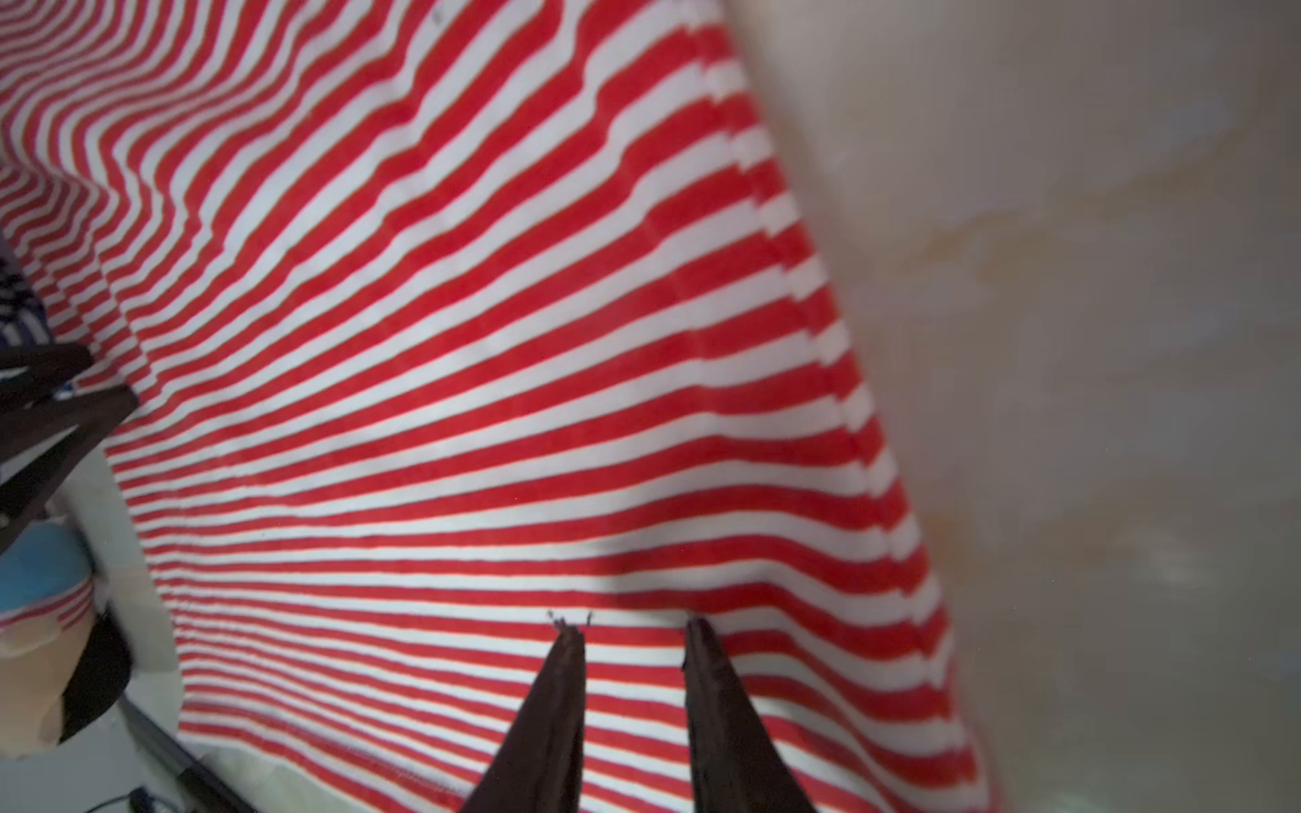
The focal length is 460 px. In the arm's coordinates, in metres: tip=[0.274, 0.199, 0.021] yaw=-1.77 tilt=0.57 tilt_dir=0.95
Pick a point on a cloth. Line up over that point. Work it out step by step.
Cloth: pixel (422, 244)
Going straight down, the gripper lands at: (649, 623)
Gap right in the picture ≈ -0.052 m
Gap up in the picture ≈ 0.076 m
Picture right, in the arm's axes = (cos(yaw), sin(yaw)) = (cos(-1.77), sin(-1.77)) = (-0.198, -0.980)
Picture up, in the arm's axes = (-sin(yaw), cos(yaw)) = (0.980, -0.198)
Move = gap right × picture right + gap up × picture up = -0.052 × (-0.198, -0.980) + 0.076 × (0.980, -0.198) = (0.085, 0.036) m
New position = tip + move = (0.274, 0.199) + (0.085, 0.036) = (0.359, 0.235) m
Length of the move = √(0.085² + 0.036²) = 0.092 m
Lined up before the move (within 0.02 m)? 0.092 ≥ 0.02, so no
